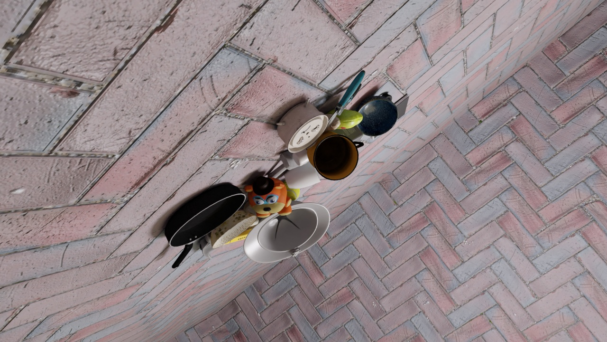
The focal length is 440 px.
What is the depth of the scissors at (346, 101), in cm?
94.7
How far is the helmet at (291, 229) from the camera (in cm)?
129.8
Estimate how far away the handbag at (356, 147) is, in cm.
139.8
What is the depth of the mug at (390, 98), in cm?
123.5
